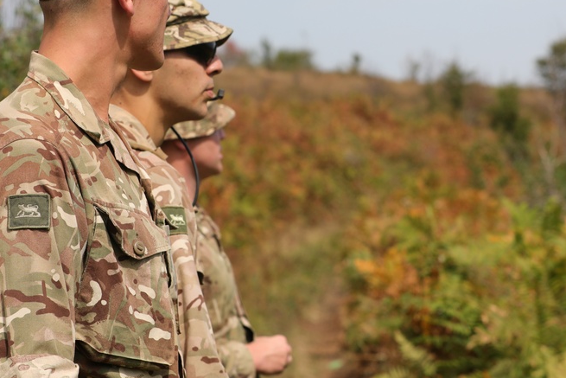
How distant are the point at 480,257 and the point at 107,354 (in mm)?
4781

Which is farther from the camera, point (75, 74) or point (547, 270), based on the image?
point (547, 270)

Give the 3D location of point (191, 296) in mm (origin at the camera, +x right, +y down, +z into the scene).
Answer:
(-247, 289, 2257)

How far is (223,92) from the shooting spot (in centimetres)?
362

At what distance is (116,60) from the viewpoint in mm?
1985

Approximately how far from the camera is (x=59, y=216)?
165 cm

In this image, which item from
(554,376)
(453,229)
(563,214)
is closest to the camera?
(554,376)

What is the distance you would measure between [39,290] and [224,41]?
5.88 feet

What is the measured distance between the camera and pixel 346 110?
25.9 metres

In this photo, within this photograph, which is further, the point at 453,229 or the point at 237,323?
the point at 453,229

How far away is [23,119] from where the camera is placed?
174 cm

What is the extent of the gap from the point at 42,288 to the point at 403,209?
9782 mm

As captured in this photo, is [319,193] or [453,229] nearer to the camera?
[453,229]

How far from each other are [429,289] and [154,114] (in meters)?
4.05

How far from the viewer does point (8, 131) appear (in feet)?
5.60

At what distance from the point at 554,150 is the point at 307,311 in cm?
589

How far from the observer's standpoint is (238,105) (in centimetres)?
1972

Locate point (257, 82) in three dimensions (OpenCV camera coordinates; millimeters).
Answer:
(-1140, -4673, 36287)

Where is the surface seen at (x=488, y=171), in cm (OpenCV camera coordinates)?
(503, -42, 2014)

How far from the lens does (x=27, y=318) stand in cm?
159

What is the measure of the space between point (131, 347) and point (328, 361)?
7243mm

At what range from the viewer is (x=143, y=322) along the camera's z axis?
1.85 meters

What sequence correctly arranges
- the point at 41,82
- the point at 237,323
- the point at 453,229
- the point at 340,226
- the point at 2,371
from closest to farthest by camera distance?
1. the point at 2,371
2. the point at 41,82
3. the point at 237,323
4. the point at 453,229
5. the point at 340,226
